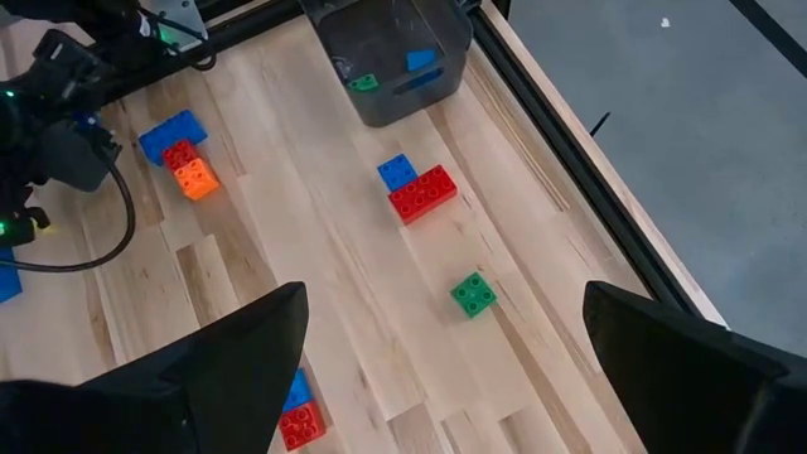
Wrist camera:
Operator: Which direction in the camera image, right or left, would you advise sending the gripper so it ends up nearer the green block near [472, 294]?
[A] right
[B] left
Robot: A
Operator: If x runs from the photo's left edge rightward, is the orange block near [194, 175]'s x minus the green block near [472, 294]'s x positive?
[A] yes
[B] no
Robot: B
